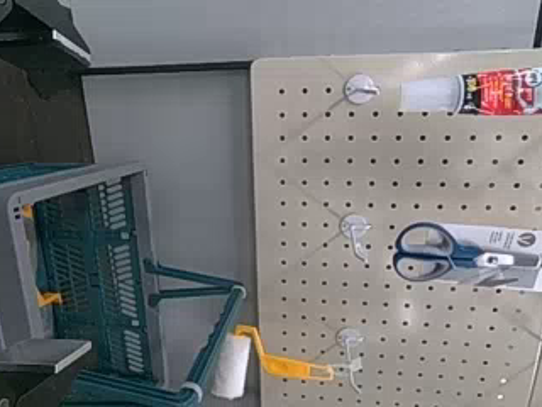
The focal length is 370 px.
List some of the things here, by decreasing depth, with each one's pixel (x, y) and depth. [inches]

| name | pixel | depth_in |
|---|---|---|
| metal pegboard hook | [349, 338] | 21.1 |
| metal pegboard hook | [354, 228] | 19.2 |
| yellow paint roller | [231, 368] | 18.8 |
| metal pegboard hook | [359, 89] | 17.4 |

